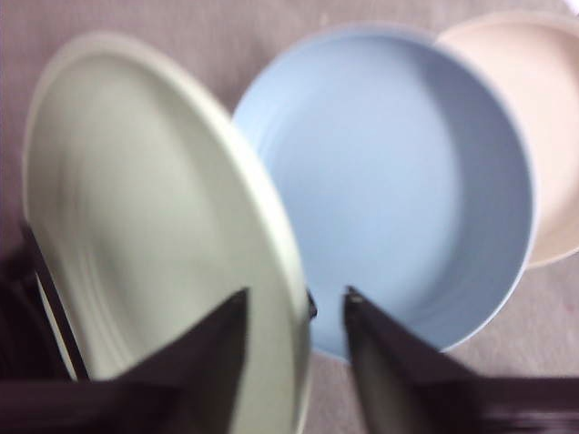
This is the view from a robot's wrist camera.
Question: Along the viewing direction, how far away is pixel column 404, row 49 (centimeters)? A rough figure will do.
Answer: roughly 23 cm

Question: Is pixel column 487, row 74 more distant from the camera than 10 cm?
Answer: yes

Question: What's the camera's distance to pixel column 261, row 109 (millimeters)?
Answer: roughly 279 mm

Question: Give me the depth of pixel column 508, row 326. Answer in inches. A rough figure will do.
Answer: roughly 16 in

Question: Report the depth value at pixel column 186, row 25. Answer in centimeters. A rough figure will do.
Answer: roughly 39 cm

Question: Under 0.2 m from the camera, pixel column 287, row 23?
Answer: no

